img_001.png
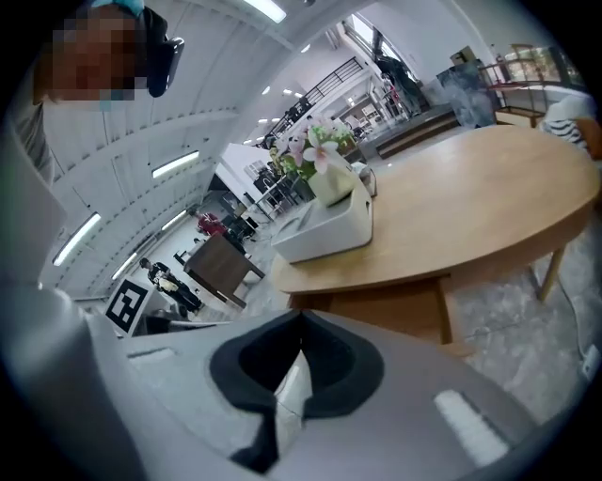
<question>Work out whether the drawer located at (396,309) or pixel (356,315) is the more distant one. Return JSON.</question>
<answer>{"value": "pixel (356,315)"}</answer>
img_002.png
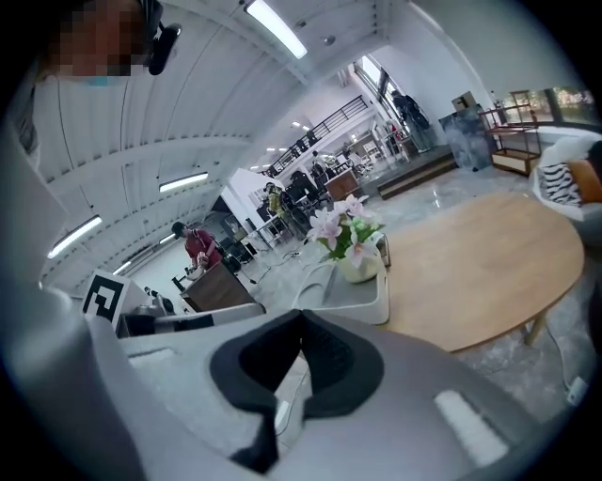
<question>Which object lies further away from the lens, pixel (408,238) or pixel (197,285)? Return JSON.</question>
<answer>{"value": "pixel (197,285)"}</answer>
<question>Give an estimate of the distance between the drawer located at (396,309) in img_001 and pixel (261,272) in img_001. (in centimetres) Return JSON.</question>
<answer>{"value_cm": 159.9}</answer>
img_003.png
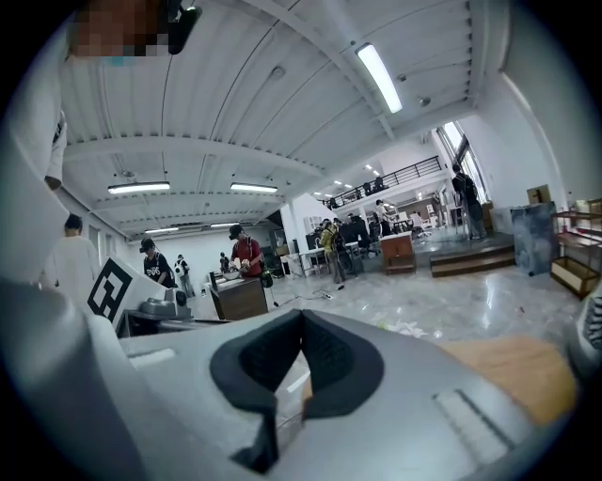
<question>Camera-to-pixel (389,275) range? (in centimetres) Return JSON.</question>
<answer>{"value_cm": 256.6}</answer>
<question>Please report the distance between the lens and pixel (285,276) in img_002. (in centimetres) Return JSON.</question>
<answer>{"value_cm": 202.9}</answer>
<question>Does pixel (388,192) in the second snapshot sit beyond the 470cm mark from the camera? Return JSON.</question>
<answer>{"value": false}</answer>
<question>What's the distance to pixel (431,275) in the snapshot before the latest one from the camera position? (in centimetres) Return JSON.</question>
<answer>{"value_cm": 29.5}</answer>
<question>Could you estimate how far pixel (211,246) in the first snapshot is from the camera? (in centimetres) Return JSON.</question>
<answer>{"value_cm": 130.8}</answer>
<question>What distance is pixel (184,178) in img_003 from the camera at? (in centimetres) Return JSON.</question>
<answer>{"value_cm": 232.1}</answer>
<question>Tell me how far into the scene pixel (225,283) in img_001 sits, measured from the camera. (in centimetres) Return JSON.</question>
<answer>{"value_cm": 131.6}</answer>
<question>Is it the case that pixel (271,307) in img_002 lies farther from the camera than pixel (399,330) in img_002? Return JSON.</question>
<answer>{"value": true}</answer>
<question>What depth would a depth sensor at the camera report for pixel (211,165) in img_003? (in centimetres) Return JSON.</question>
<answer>{"value_cm": 230.6}</answer>
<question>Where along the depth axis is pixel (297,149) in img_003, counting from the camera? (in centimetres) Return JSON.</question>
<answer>{"value_cm": 260.3}</answer>
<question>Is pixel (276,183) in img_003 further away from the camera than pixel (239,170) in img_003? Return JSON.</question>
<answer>{"value": true}</answer>
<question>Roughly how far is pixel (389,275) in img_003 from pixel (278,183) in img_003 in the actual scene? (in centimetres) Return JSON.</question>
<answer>{"value_cm": 364.9}</answer>
